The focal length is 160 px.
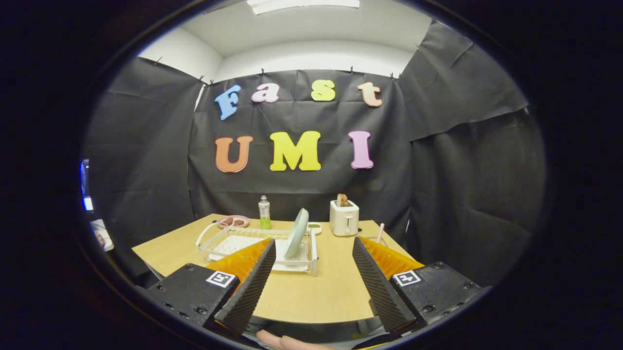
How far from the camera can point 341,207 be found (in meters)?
0.738

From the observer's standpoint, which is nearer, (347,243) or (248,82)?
(347,243)

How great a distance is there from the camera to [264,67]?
41.02 inches

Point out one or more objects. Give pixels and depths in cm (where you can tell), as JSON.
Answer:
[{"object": "small green bottle", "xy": [264, 213], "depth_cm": 79.6}, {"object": "wooden table", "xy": [321, 287], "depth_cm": 32.7}, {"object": "white toaster", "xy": [344, 218], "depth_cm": 71.8}, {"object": "clear dish rack", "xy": [229, 243]}, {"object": "pink dish", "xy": [232, 221], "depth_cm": 85.0}, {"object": "pale green plate", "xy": [297, 233]}]

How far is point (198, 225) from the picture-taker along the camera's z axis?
721 millimetres

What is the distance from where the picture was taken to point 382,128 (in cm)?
105.2

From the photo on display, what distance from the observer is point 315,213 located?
1.055m

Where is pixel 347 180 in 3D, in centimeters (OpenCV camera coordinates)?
(21.3, 1.4, 106.0)

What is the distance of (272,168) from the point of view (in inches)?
41.22

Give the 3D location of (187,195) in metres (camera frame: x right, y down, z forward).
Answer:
(-1.067, 0.156, 0.963)

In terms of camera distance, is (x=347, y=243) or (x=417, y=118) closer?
(x=347, y=243)

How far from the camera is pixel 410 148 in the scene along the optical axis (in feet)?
3.463

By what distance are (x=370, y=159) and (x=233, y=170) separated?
0.990 meters

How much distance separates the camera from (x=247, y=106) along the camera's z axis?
103.2 cm

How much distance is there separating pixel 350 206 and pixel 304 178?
40.1 centimetres

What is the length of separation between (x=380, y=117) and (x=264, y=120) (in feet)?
2.895

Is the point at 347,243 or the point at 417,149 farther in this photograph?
the point at 417,149

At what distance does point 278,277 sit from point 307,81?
1.429m
